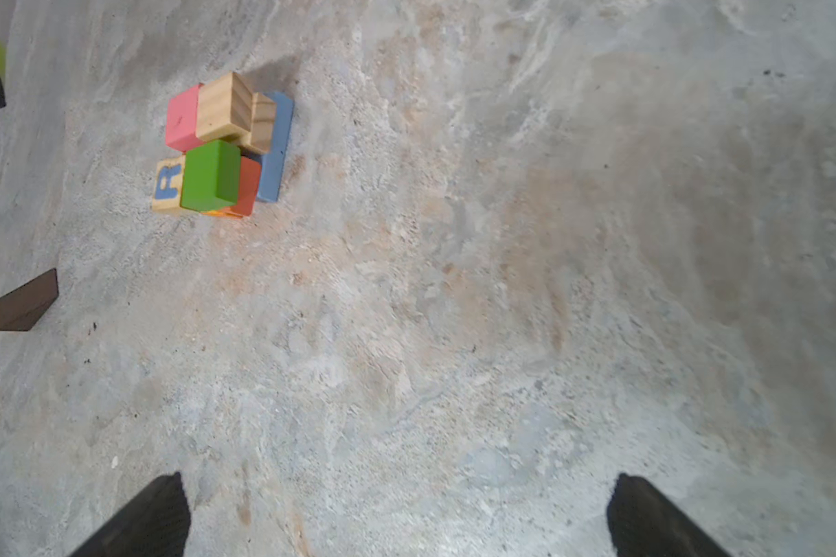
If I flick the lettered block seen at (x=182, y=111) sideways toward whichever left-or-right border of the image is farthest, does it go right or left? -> right
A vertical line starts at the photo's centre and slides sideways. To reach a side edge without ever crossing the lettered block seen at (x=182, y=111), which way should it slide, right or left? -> right
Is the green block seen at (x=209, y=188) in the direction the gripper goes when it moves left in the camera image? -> yes
